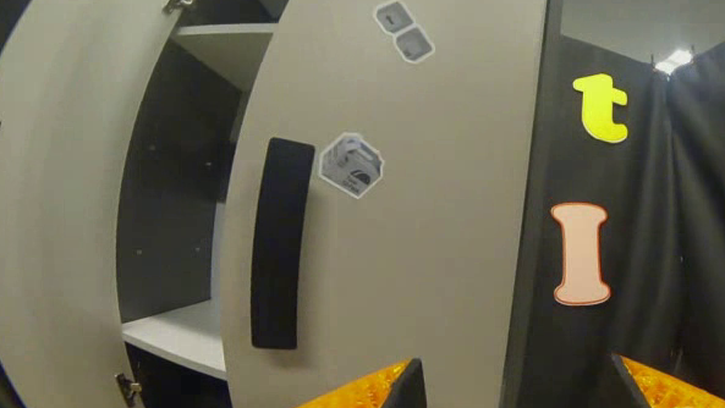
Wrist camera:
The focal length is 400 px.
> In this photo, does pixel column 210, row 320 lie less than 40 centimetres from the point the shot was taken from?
No
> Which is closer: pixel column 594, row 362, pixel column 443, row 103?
Between pixel column 594, row 362 and pixel column 443, row 103, the one closer to the camera is pixel column 443, row 103.
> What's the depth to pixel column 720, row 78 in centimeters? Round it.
Pixel column 720, row 78 has a depth from the camera of 66 centimetres.
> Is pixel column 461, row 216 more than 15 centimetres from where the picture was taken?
Yes
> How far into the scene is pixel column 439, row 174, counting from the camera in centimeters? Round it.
The camera is separated from pixel column 439, row 174 by 31 centimetres.
